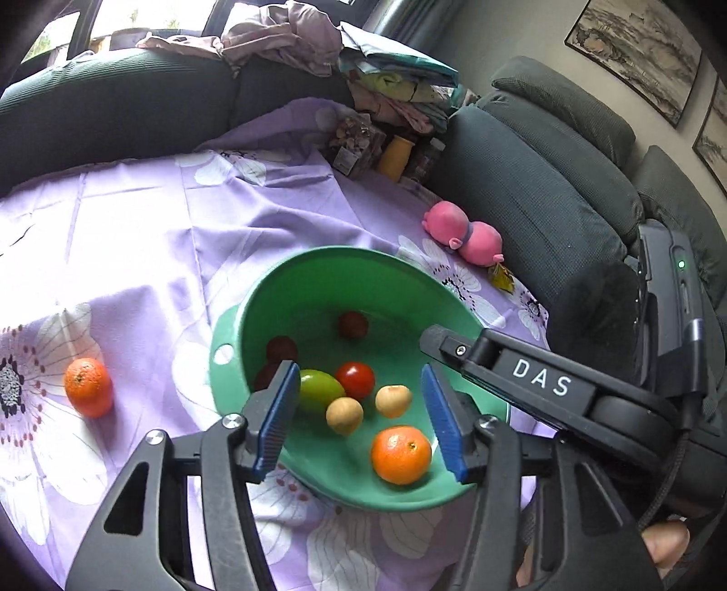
Going straight from the green fruit located at column 321, row 394 to the purple flowered cloth located at column 136, row 227 covers 11 inches.
The distance from the camera to the green fruit located at column 321, row 394 is 7 inches.
The camera's distance to the purple flowered cloth located at column 136, row 227 comes out to 9 inches.
The range from the camera to the orange located at column 401, row 455 is 7 inches.
Straight-line distance, the pink plush toy located at column 464, row 234 to the green bowl located at column 318, row 273: 15 inches.
The photo places the pink plush toy located at column 464, row 234 at a depth of 20 inches.
The estimated depth of the green bowl located at column 318, row 273 from the camera is 9 inches.
From the camera's viewpoint, the farther of point column 546, row 172 and the red tomato located at column 356, row 380 is point column 546, row 172.
